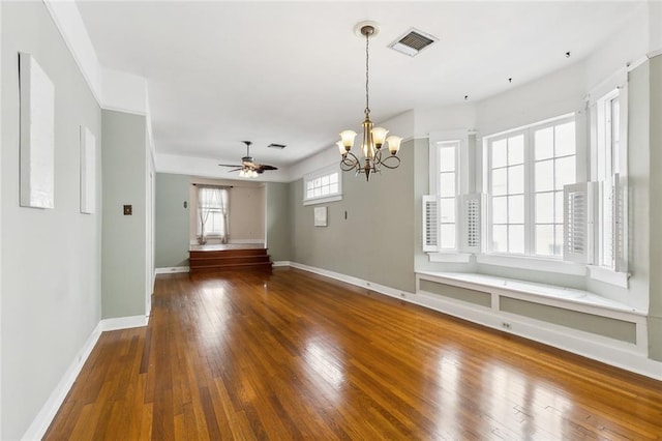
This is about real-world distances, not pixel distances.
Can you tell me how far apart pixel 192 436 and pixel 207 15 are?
3148mm

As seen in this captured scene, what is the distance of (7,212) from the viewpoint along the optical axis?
4.88 ft

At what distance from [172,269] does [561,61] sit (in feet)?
28.1

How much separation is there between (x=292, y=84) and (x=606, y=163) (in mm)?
3620

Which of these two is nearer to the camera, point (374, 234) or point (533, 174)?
point (533, 174)

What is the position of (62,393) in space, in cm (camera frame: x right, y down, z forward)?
(-192, 124, 220)

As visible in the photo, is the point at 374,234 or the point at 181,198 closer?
the point at 374,234

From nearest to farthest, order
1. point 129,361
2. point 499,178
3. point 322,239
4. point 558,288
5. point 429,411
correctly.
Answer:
point 429,411 < point 129,361 < point 558,288 < point 499,178 < point 322,239

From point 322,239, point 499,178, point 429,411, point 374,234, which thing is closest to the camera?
point 429,411

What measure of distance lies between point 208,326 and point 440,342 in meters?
2.69

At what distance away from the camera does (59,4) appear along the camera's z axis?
7.17ft

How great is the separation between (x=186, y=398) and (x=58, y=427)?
72cm

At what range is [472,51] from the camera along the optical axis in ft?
10.6

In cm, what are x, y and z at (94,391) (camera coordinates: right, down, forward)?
(-177, 128, 230)

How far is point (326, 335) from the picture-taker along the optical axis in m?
3.46

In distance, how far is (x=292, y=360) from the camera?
2.82m

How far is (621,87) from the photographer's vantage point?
2824 millimetres

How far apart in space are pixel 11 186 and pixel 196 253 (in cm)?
716

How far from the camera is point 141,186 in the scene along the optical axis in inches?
146

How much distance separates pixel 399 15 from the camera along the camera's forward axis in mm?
2660

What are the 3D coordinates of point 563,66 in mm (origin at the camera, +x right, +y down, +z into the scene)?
(2674, -1769, 3549)

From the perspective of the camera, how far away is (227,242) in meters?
11.9
